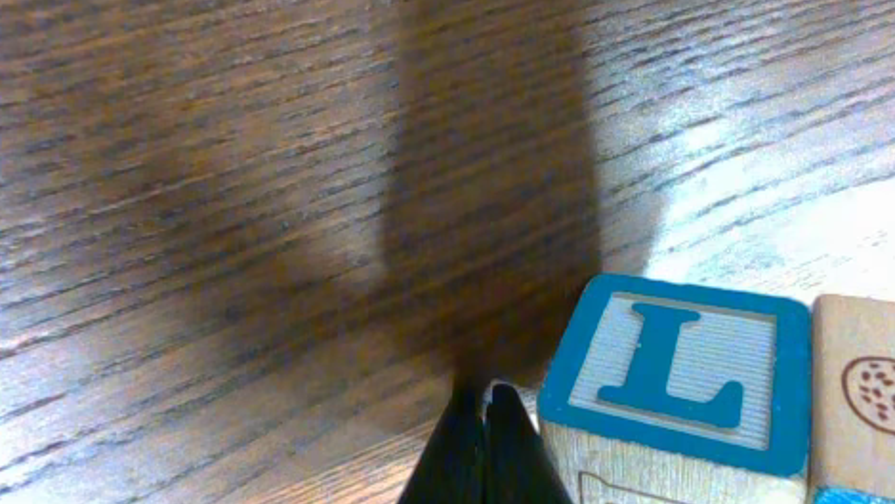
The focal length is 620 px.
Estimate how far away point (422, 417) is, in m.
0.094
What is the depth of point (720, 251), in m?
0.108
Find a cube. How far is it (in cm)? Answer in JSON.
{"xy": [674, 399], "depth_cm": 7.7}
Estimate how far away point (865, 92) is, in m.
0.108
